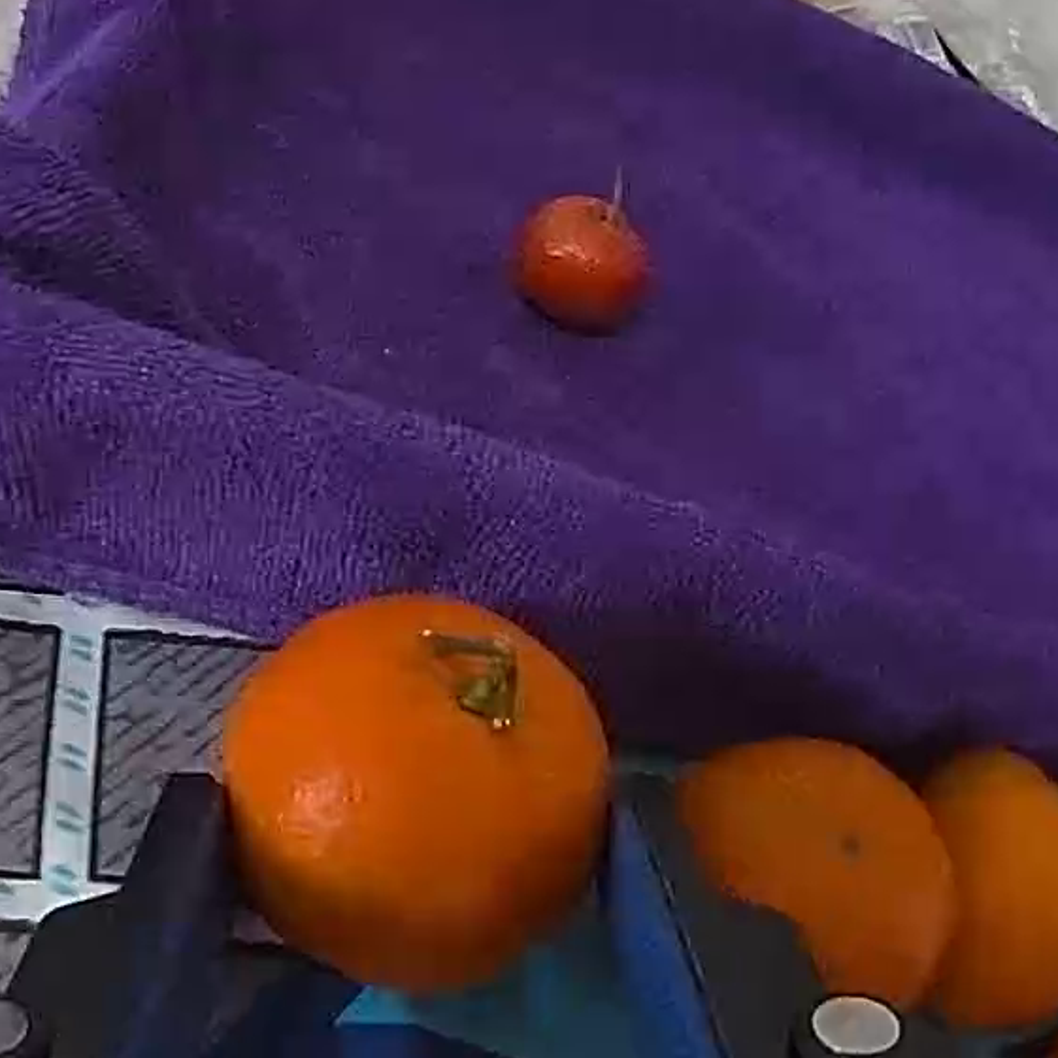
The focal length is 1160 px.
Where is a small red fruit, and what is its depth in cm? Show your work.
Pixel: (583, 261)
Endpoints: (573, 195), (587, 330)
Size in pixels = sqrt((587 - 573)^2 + (330 - 195)^2) = 136 px
Real size: about 2.4 cm
Distance = focal length * real size / size in pixels = 1160 * 2.4 / 136 = 20.5 cm
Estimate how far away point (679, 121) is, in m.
0.275
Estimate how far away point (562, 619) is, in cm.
13.7
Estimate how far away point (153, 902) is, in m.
0.093
